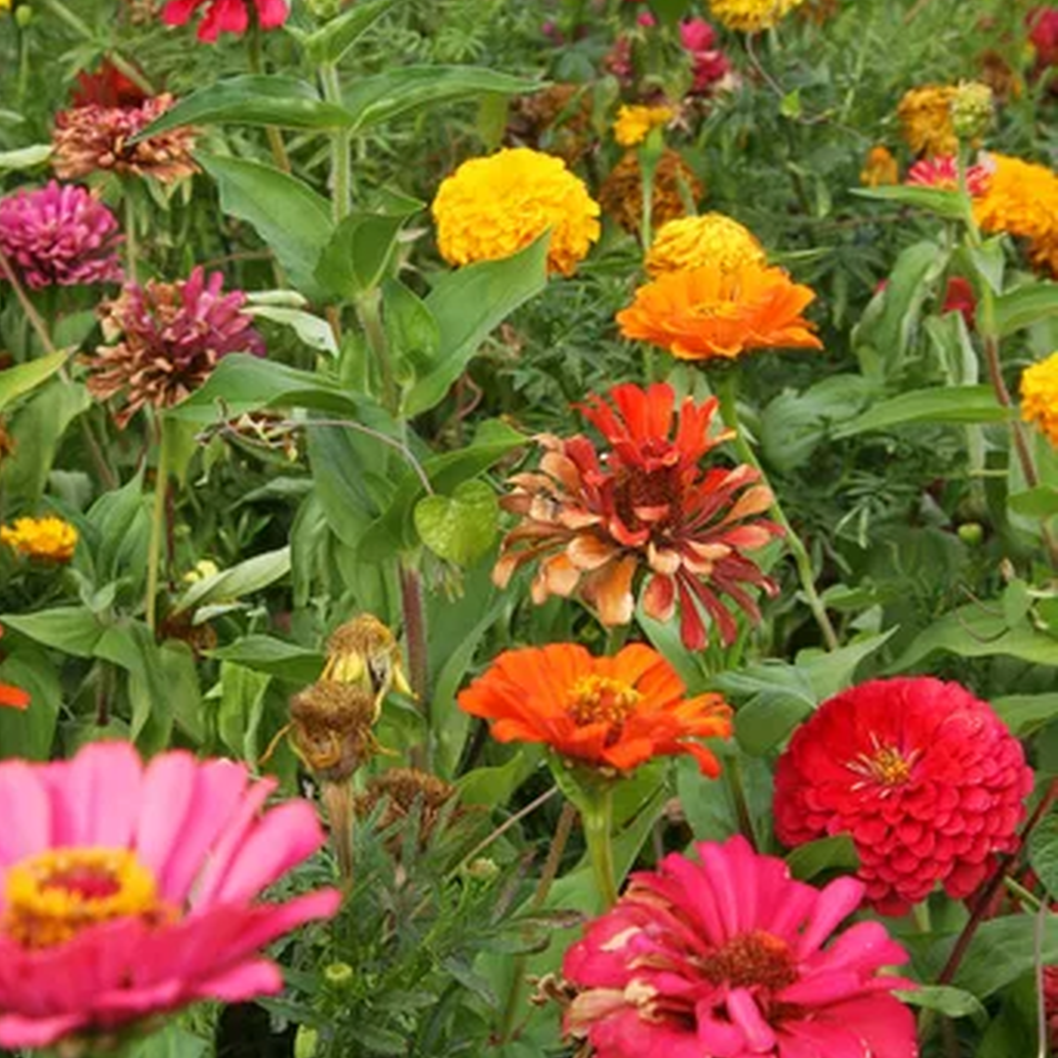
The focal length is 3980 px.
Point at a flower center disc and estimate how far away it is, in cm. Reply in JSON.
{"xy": [78, 895], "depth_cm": 67.7}
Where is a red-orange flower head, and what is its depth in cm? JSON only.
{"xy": [641, 518], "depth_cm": 99.5}
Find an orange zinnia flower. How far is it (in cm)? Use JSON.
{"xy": [598, 706], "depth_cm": 91.2}
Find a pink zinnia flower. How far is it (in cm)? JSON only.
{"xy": [744, 1013], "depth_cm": 82.7}
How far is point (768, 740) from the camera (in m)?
1.086
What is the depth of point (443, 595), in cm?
114.5
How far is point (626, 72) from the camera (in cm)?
156.6
